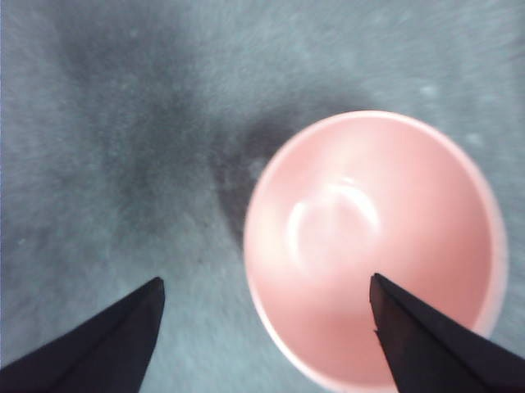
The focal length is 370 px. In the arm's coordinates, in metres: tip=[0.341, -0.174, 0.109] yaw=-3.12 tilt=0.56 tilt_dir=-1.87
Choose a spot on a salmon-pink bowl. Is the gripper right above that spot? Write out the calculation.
Salmon-pink bowl: at (369, 192)
Where the gripper would land: (257, 281)
Offset right in the picture ≈ 0.072 m
Offset up in the picture ≈ 0.047 m
Picture right, in the arm's axes = (cos(yaw), sin(yaw)) = (cos(-3.12), sin(-3.12)) = (-1.000, -0.022)
Picture up, in the arm's axes = (-sin(yaw), cos(yaw)) = (0.022, -1.000)
Move = offset right * picture right + offset up * picture up = 0.072 * (-1.000, -0.022) + 0.047 * (0.022, -1.000) = (-0.071, -0.049) m
Target = tip + move = (0.341, -0.174) + (-0.071, -0.049) = (0.270, -0.223) m
Length of the move = sqrt((-0.071)^2 + (-0.049)^2) = 0.086 m
Lined up (within 0.02 m)? 0.086 >= 0.02, so no
